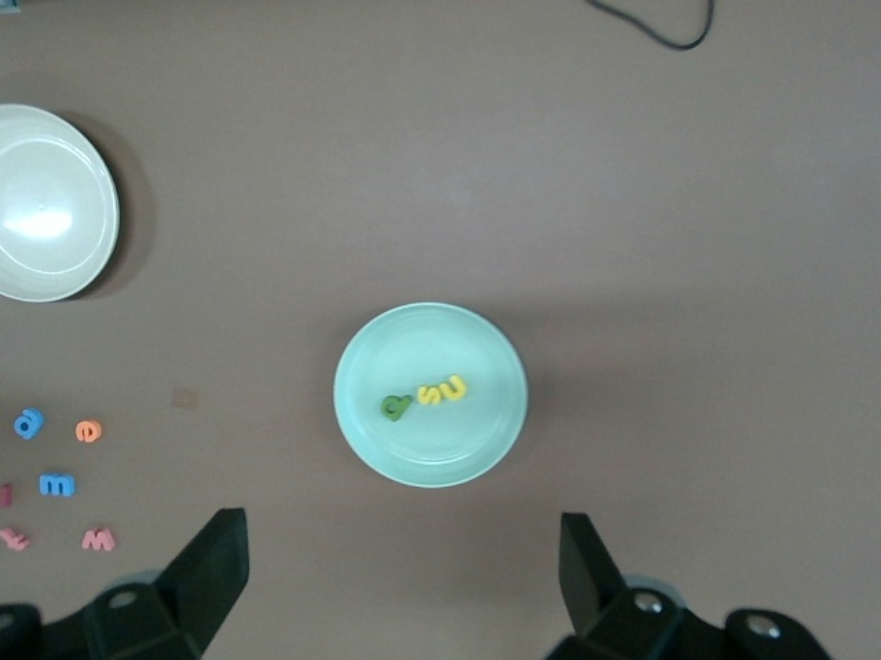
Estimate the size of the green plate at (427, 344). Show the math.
Physical span: about 20.1 cm
Opposite edges: (333, 395), (527, 395)
Span in the image = 527 - 333 = 194 px
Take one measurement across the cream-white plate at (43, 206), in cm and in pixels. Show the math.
Physical span: about 18.8 cm
Opposite edges: (59, 117), (59, 299)
Span in the image = 299 - 117 = 182 px
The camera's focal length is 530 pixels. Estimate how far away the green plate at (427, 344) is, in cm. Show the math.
Distance = focal length * physical span / span in the image = 530 * 20.1 / 194 = 54.9 cm
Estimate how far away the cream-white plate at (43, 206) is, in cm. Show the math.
Distance = focal length * physical span / span in the image = 530 * 18.8 / 182 = 54.7 cm
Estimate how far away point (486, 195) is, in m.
0.540
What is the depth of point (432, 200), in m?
0.545
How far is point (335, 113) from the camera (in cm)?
53.8
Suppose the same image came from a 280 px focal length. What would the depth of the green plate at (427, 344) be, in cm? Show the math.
Distance = focal length * physical span / span in the image = 280 * 20.1 / 194 = 29.0 cm
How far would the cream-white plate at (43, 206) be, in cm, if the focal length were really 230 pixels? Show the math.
Distance = focal length * physical span / span in the image = 230 * 18.8 / 182 = 23.8 cm
